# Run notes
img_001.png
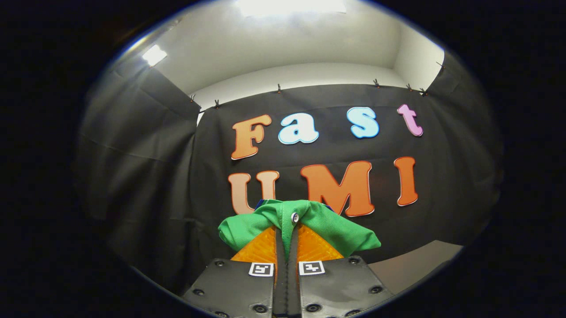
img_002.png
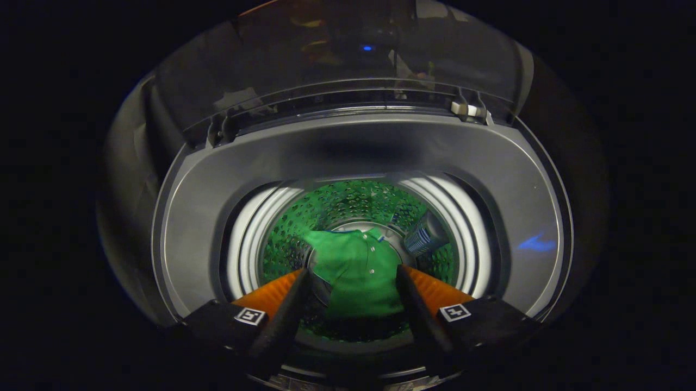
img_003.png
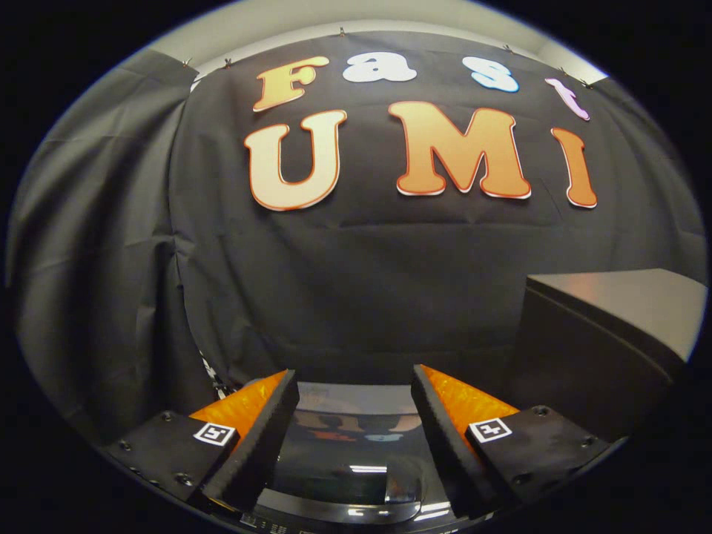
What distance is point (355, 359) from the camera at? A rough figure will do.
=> 0.43 m
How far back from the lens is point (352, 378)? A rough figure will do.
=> 0.44 m
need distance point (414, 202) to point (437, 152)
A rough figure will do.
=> 0.12 m
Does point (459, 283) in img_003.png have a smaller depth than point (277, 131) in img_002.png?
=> no
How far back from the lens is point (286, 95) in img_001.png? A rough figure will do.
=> 1.03 m
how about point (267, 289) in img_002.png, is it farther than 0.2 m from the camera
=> no
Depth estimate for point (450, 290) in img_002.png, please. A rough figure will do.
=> 0.09 m
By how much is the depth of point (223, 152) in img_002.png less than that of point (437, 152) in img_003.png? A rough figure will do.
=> 0.25 m
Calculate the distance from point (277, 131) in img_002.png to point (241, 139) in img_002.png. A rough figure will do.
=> 0.03 m
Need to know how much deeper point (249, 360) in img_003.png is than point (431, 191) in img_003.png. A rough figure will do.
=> 0.11 m
